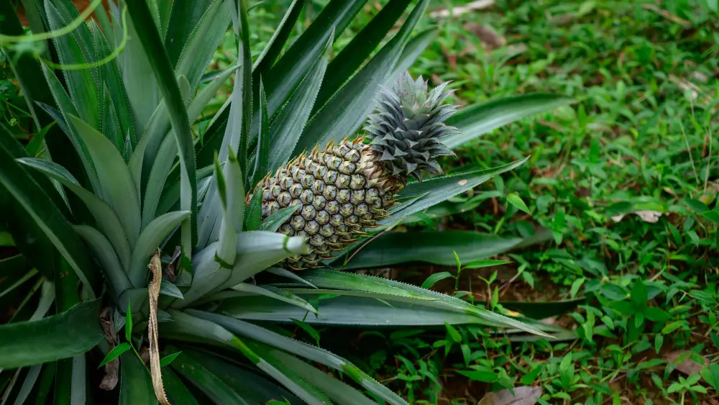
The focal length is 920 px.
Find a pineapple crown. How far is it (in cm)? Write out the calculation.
Pixel: (410, 128)
Endpoints: (403, 181), (418, 78)
Apparent size = sqrt((418 - 403)**2 + (181 - 78)**2) = 104 px
Real size ~ 11.5 cm
Distance from the camera = focal length * real size / apparent size = 920 * 11.5 / 104 = 101.7 cm
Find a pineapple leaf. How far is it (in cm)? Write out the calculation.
Pixel: (405, 296)
Endpoints: (303, 274), (545, 334)
Apparent size = sqrt((545 - 303)**2 + (334 - 274)**2) = 249 px
Real size ~ 27.3 cm
Distance from the camera = focal length * real size / apparent size = 920 * 27.3 / 249 = 100.9 cm
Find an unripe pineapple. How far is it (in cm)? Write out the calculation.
Pixel: (361, 171)
Endpoints: (285, 263), (449, 93)
Apparent size = sqrt((449 - 285)**2 + (263 - 93)**2) = 236 px
Real size ~ 26.2 cm
Distance from the camera = focal length * real size / apparent size = 920 * 26.2 / 236 = 102.1 cm
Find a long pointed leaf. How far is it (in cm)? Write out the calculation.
Pixel: (500, 114)
Endpoints: (442, 140), (573, 100)
Apparent size = sqrt((573 - 442)**2 + (140 - 100)**2) = 137 px
Real size ~ 18.9 cm
Distance from the camera = focal length * real size / apparent size = 920 * 18.9 / 137 = 126.9 cm
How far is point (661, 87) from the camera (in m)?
1.581
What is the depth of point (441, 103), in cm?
99.5
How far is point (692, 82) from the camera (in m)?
1.592
